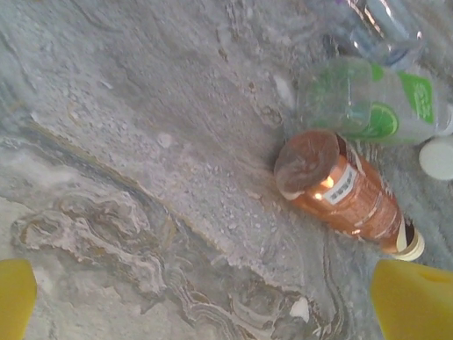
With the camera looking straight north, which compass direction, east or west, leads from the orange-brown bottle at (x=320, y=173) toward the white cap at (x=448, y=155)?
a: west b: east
b
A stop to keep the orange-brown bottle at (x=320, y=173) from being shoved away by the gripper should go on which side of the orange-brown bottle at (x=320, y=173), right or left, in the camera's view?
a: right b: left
a
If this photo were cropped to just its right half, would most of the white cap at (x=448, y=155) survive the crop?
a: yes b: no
a
